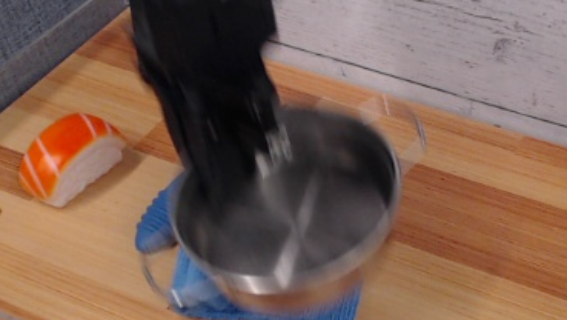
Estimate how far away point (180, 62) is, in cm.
38.2
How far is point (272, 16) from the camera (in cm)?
39.6
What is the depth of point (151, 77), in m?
0.428
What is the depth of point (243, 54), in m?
0.388
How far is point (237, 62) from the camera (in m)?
0.383
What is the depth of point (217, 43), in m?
0.382
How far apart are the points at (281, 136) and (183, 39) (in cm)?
5.4
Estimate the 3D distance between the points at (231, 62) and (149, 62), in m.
0.065
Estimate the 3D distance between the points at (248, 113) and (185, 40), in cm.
3.8
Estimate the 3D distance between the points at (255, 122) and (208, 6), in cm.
4.9
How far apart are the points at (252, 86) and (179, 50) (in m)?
0.038
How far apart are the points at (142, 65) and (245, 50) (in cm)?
6.7
